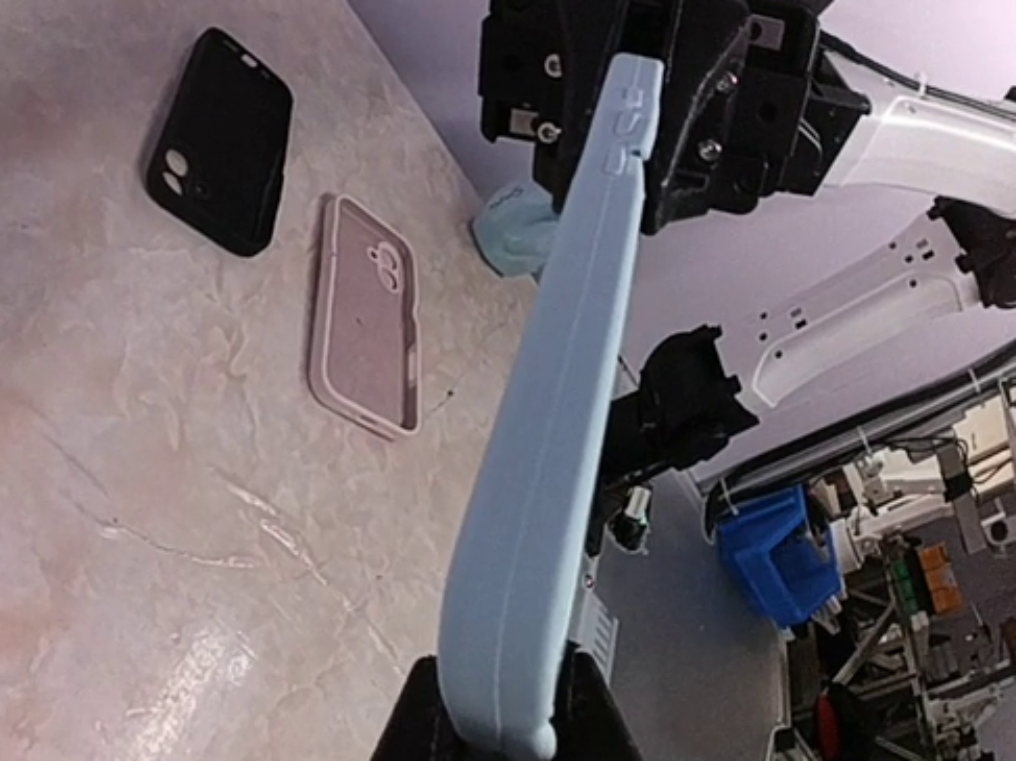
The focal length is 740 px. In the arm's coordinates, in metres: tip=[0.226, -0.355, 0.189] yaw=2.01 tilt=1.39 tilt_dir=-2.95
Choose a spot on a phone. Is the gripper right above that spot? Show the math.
Phone: at (218, 163)
Where the gripper would land: (19, 743)
Error right in the picture ≈ -0.012 m (measured in the arm's xy plane; from this camera angle, the point appears right of the landing spot)
Error up in the picture ≈ 0.294 m
Picture right, in the arm's axes = (cos(yaw), sin(yaw)) = (cos(2.01), sin(2.01)) = (-0.425, 0.905)
Picture up, in the arm's axes = (-sin(yaw), cos(yaw)) = (-0.905, -0.425)
Move = error right × picture right + error up × picture up = -0.012 × (-0.425, 0.905) + 0.294 × (-0.905, -0.425) = (-0.261, -0.136) m
Goal = tip + move = (0.226, -0.355) + (-0.261, -0.136) = (-0.035, -0.491) m
Length of the move = √((-0.261)² + (-0.136)²) = 0.294 m
Lined up (within 0.02 m)? 0.294 ≥ 0.02, so no
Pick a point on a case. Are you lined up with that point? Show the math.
Case: at (366, 320)
Where the gripper would land: (19, 743)
Error right in the picture ≈ 0.114 m
Error up in the picture ≈ 0.280 m
Picture right, in the arm's axes = (cos(yaw), sin(yaw)) = (cos(2.01), sin(2.01)) = (-0.425, 0.905)
Picture up, in the arm's axes = (-sin(yaw), cos(yaw)) = (-0.905, -0.425)
Move = error right × picture right + error up × picture up = 0.114 × (-0.425, 0.905) + 0.280 × (-0.905, -0.425) = (-0.302, -0.016) m
Goal = tip + move = (0.226, -0.355) + (-0.302, -0.016) = (-0.076, -0.371) m
Length of the move = √((-0.302)² + (-0.016)²) = 0.302 m
Lined up (within 0.02 m)? 0.302 ≥ 0.02, so no
